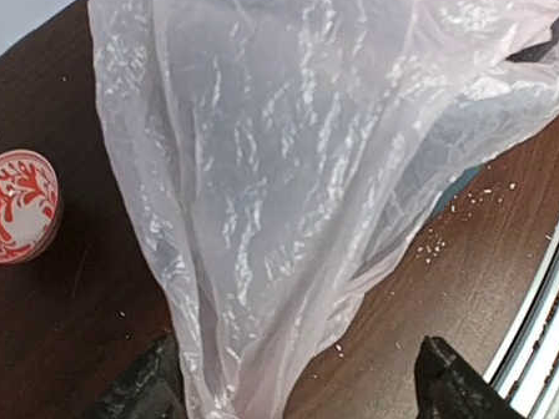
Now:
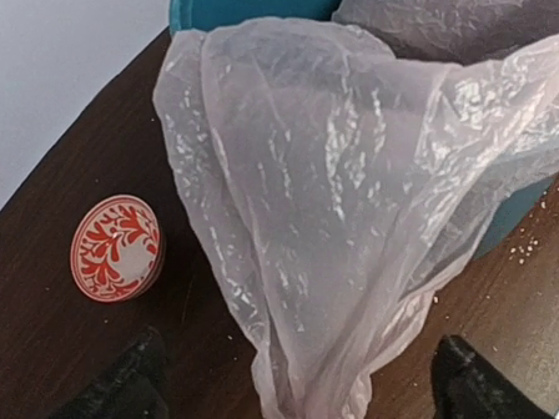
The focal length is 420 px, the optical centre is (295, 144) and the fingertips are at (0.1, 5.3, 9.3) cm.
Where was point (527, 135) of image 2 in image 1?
[492, 78]
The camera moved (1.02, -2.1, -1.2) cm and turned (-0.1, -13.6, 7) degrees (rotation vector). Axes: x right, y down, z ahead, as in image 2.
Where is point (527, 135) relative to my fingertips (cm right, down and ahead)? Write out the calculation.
Same point in image 1: (492, 78)
Lens distortion: significant, but it mostly cancels in the depth
Corrected for the turn = (492, 78) rotated by (0.1, 13.6, -7) degrees = (620, 33)
Shift in y = 33 - 135 = -102 px
Pixels from centre = 33 - 144 = -111 px
Depth = (focal length * move down - pixels from centre * move ahead) / shift = (420 * (-2.1) - (-111) * (-1.2)) / (-102) = (-882 - 133.2) / (-102) = -1015.2 / (-102) = 10.0 cm
Right of the camera: about 6.2 cm
Down from the camera: about -0.2 cm
From the fingertips = (right, down, depth) - fingertips = (6.2, -0.2, 10.0) - (0.1, 5.3, 9.3) = (6.1, -5.5, 0.7) cm
If I closed now, would that point be between the fingertips? no
